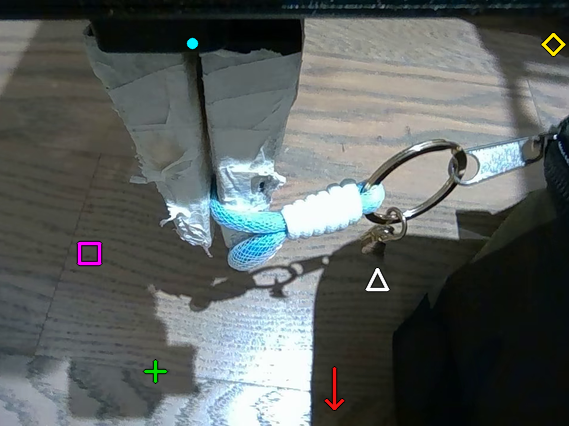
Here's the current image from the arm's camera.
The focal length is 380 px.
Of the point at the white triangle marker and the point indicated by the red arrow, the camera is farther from the point at the white triangle marker.
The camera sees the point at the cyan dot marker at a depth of 6 cm.
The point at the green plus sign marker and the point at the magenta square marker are 8 cm apart.
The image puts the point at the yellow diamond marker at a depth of 36 cm.
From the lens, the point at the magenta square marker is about 22 cm away.
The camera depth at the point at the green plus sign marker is 20 cm.
